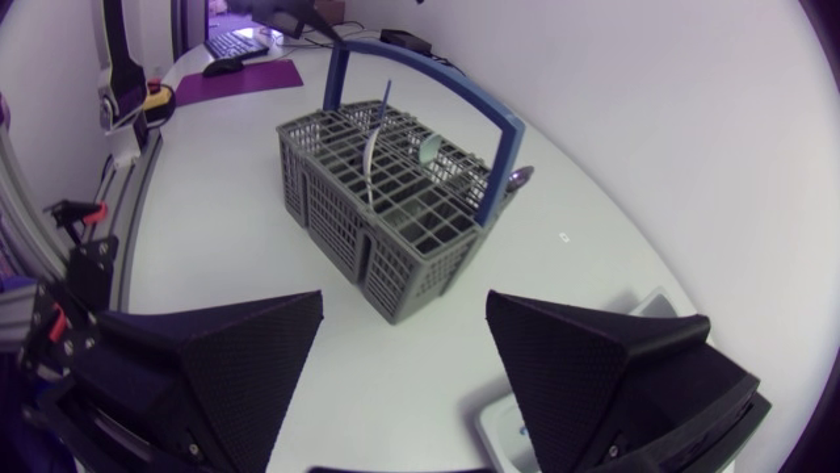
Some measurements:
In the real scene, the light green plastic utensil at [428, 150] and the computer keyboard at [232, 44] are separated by one hundred three centimetres, point to point.
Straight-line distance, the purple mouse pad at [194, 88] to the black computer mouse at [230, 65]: thirteen centimetres.
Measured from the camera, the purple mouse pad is fifty-seven centimetres away.
